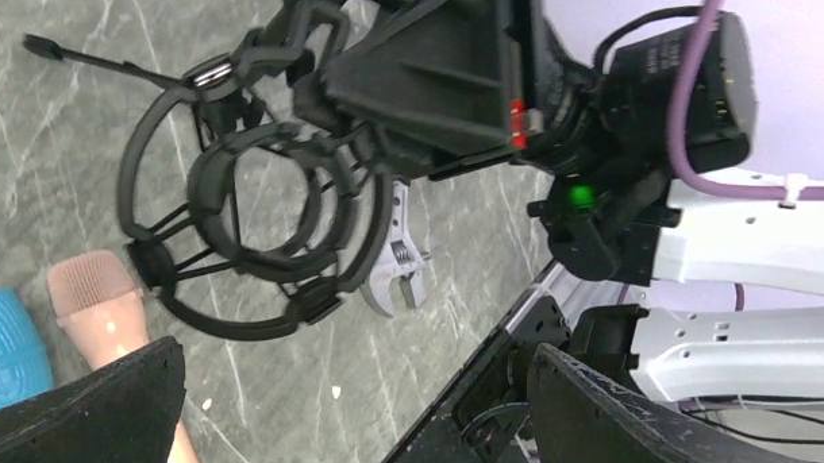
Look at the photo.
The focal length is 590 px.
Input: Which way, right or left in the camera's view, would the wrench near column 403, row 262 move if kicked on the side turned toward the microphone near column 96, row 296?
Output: Right
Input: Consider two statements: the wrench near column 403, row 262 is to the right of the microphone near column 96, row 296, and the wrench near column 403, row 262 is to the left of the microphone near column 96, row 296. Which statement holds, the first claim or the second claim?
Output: The first claim
